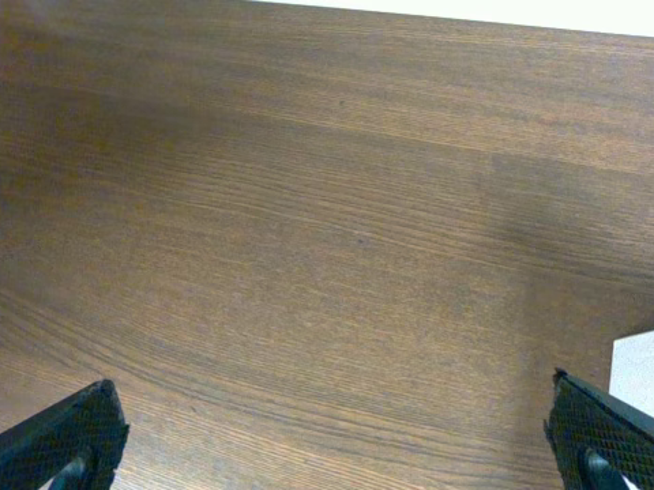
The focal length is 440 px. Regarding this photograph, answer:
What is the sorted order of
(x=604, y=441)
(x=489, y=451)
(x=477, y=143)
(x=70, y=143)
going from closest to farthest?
(x=604, y=441), (x=489, y=451), (x=477, y=143), (x=70, y=143)

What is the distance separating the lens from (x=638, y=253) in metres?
0.344

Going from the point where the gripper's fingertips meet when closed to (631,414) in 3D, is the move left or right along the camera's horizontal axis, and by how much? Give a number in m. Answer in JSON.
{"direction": "right", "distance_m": 0.049}

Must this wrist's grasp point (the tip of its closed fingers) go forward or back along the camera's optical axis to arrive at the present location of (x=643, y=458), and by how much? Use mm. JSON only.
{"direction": "back", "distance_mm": 30}

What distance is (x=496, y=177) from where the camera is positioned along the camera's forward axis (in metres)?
0.385

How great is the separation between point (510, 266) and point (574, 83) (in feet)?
0.625

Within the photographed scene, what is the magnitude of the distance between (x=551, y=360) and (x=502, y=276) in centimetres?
7.2

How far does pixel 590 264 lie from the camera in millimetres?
347

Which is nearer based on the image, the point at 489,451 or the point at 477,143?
the point at 489,451

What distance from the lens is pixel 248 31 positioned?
0.487 m

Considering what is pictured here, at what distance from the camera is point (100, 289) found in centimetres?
41.3

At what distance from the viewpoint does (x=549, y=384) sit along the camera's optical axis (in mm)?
324

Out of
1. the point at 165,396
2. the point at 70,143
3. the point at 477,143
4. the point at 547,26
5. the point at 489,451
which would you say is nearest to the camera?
the point at 489,451

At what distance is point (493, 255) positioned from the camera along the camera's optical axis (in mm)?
363

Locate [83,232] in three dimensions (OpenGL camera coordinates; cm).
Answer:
(-23.7, 1.3, -43.6)

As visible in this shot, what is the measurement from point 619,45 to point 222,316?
0.445 m

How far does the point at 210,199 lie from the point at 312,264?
12.2cm

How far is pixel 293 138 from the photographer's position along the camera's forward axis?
433mm

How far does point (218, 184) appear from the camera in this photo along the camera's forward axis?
1.407 feet

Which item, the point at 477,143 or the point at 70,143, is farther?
the point at 70,143

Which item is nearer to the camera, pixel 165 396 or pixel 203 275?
pixel 165 396

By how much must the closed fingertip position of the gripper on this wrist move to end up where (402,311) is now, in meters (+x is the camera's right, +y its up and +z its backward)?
(0.060, -0.020, -0.265)

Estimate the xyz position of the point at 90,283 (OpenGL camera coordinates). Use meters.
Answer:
(-0.220, -0.036, -0.416)

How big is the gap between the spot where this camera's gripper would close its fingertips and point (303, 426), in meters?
0.272

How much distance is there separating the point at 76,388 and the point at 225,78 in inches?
13.03

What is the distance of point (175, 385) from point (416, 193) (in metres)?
0.263

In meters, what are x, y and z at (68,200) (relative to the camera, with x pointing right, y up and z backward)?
(-0.260, 0.045, -0.451)
